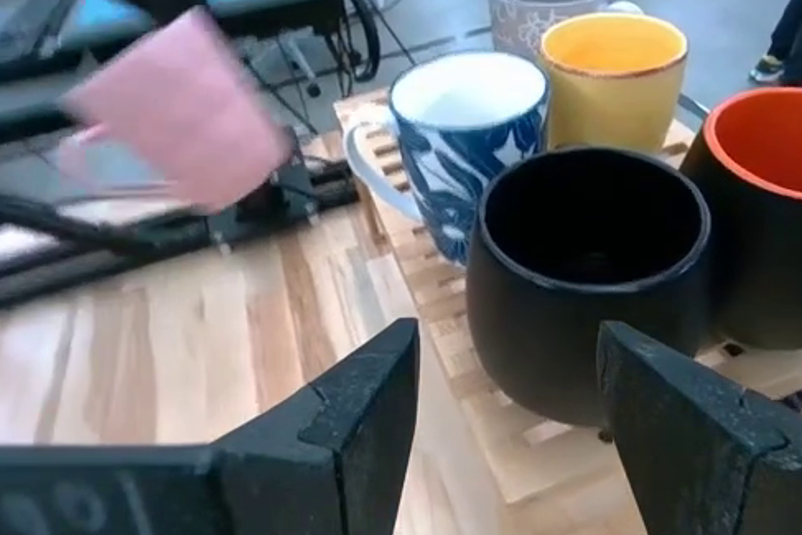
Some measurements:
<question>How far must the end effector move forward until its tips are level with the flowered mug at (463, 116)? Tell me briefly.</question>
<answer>18.9 cm forward.</answer>
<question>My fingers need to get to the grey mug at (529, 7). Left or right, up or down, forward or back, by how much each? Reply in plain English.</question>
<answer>4.1 cm to the right, 8.6 cm up and 33.8 cm forward in the gripper frame.</answer>
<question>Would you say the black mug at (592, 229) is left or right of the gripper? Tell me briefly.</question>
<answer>Looks like right.</answer>
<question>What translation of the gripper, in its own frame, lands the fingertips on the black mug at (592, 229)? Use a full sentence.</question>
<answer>You'd move 5.3 cm to the right, 2.5 cm down and 14.8 cm forward.</answer>
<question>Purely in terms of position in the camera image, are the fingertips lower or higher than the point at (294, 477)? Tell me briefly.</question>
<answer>In the camera image, the fingertips appear higher than the point at (294, 477).</answer>
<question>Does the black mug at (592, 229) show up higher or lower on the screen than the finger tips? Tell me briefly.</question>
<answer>The black mug at (592, 229) is higher in the image.</answer>
